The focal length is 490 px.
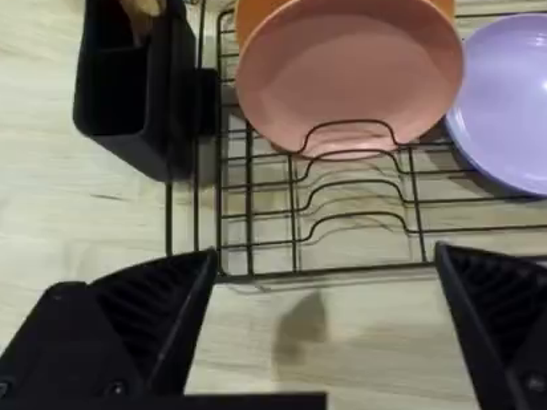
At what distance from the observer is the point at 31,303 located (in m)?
0.444

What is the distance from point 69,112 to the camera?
49.8 centimetres

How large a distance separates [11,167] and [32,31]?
0.503 feet

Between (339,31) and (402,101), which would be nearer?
(339,31)

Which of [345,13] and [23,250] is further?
[23,250]

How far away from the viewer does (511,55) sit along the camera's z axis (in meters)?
0.431

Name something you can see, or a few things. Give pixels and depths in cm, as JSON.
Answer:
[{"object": "rack", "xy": [421, 232], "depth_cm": 41.9}]

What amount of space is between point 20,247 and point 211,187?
17.9cm

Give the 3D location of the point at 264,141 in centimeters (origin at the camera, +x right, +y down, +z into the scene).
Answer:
(-0.7, -6.1, 46.5)

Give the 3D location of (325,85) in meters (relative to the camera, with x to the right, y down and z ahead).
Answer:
(0.043, -0.098, 0.395)

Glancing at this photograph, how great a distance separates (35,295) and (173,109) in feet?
0.690

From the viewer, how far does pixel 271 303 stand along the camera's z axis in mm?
419

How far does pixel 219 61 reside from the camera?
48.5 cm

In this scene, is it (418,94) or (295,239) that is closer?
(418,94)

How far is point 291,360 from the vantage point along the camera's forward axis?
403 mm

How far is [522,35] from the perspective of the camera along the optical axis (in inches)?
16.84

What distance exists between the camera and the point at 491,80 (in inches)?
16.90

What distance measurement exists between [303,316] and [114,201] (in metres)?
0.204
